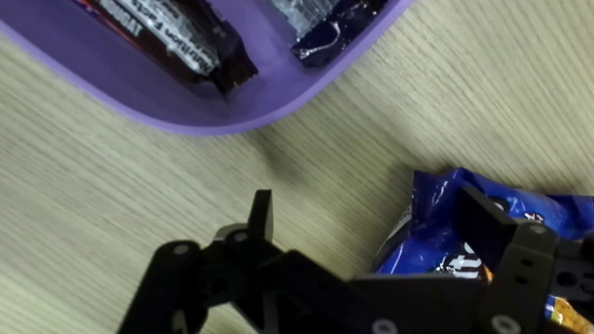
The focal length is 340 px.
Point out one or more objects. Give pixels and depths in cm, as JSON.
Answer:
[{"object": "shiny blue snack bag", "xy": [429, 248], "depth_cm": 15.8}, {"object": "purple plate", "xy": [274, 104], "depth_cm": 13.9}]

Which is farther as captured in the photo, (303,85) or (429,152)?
(429,152)

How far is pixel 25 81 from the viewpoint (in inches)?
5.87

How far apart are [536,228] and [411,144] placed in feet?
0.24

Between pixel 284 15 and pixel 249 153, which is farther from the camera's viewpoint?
pixel 249 153

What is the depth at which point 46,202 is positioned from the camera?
0.17 meters

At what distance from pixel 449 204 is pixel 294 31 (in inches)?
4.06

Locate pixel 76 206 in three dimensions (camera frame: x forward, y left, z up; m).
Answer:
(0.174, 0.114, -0.020)

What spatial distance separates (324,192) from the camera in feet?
0.61

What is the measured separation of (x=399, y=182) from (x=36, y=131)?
0.18 m

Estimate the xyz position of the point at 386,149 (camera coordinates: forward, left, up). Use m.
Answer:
(0.180, -0.046, 0.009)

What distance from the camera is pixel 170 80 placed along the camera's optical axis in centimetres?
14.4

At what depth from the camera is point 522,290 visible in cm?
8.3

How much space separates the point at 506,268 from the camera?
0.300ft

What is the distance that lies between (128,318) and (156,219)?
10.6 centimetres

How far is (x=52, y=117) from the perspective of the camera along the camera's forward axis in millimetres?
156

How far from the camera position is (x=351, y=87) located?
16.5 centimetres

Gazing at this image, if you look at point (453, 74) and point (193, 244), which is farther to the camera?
point (453, 74)
